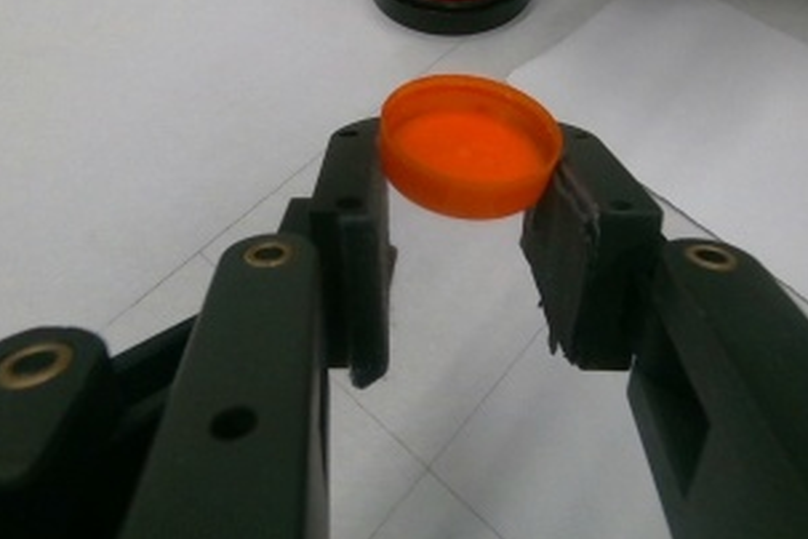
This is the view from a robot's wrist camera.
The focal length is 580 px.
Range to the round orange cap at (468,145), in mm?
106 millimeters.
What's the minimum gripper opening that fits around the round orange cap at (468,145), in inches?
1.3 inches.
